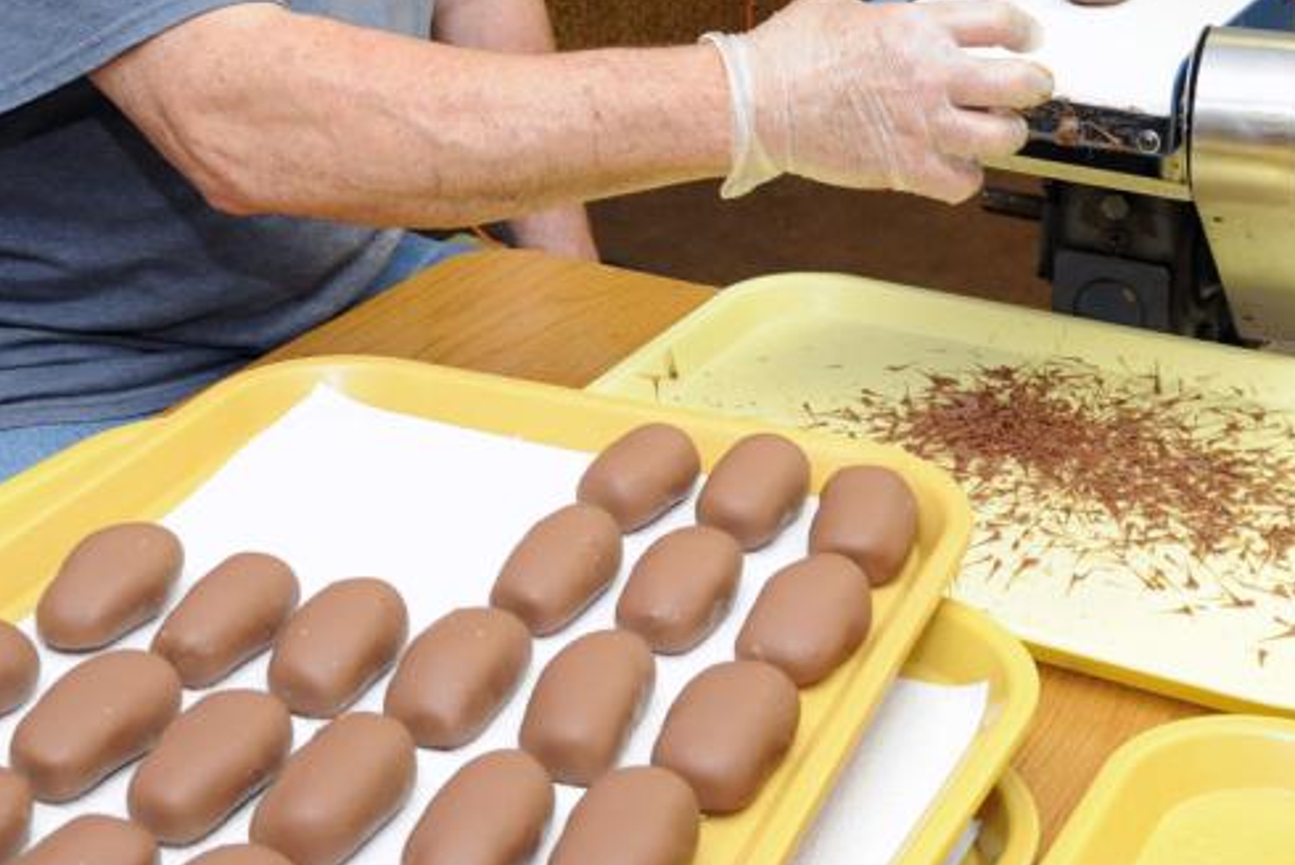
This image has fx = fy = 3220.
Question: Quick one: depth of the clear plastic glove at [878, 93]? (Unit: m)
Answer: approx. 1.6 m

Question: Can you measure the clear plastic glove at [878, 93] to the point at [223, 477]? (Unit: m)
Answer: approx. 0.4 m

Question: What's the straight distance from the point at [173, 369] over to the tray of sprinkles at [1140, 480]? (Unit: m)
Answer: approx. 0.6 m

Question: Judging from the image, how far is the point at [1037, 599] from the point at [405, 408]? (Unit: m)
Answer: approx. 0.3 m

Question: how about the tray of sprinkles at [1140, 480], is it farther than 2.5 m from the camera
Answer: nope

